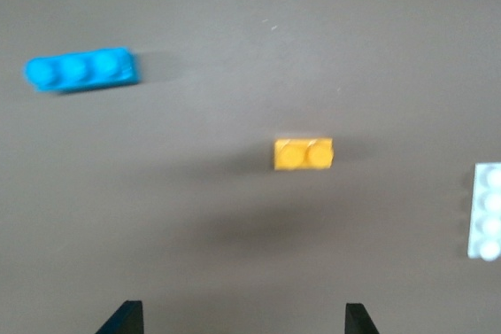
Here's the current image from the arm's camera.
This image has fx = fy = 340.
### If grasping right here misses the blue three-stud brick at (110,67), should the retry be further to the right or left in the camera view? Format: JSON
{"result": "left"}

### After a vertical flip (top swapped with bottom), which half of the image would the blue three-stud brick at (110,67) be in, right or left? Format: JSON
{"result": "left"}

### In a NumPy image array indexed as img[row, col] with row 0 at the top, is the row index of the blue three-stud brick at (110,67) smaller than that of the yellow block at (304,153)? Format: JSON
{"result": "yes"}

